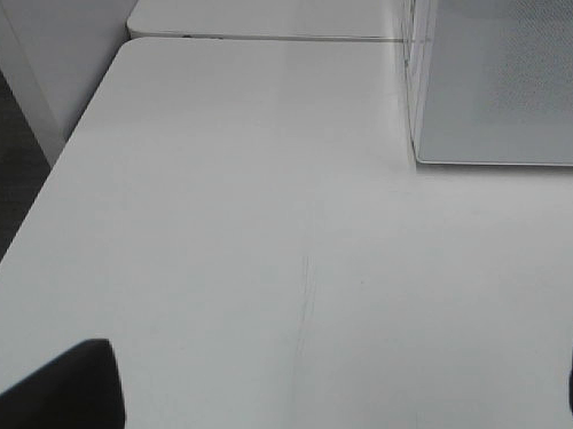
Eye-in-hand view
Query: Next target the microwave @ x=557, y=74: what gripper-frame move gets the fingertips there? Reply in plain English.
Result: 17 cm right, 3 cm up and 37 cm forward in the hand's frame.
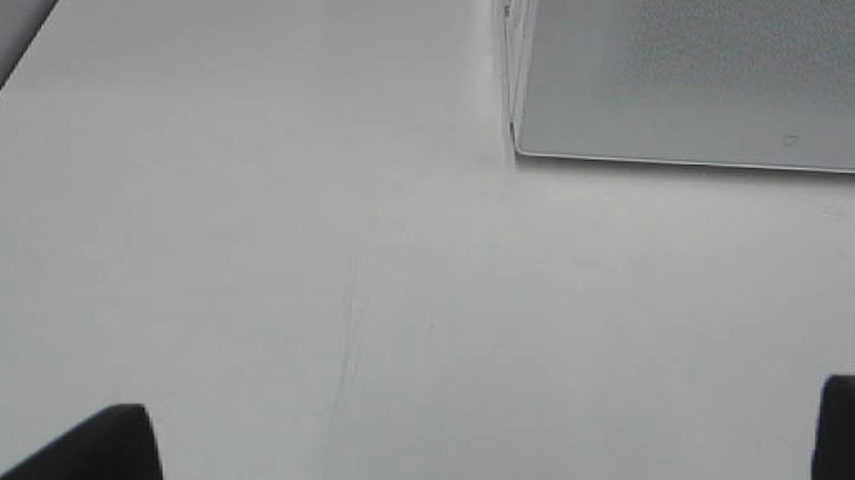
Query: Next target the white microwave @ x=762, y=35: what gripper-frame move gets the fingertips there? Reply in plain English.
Result: 16 cm right, 2 cm up and 37 cm forward in the hand's frame.
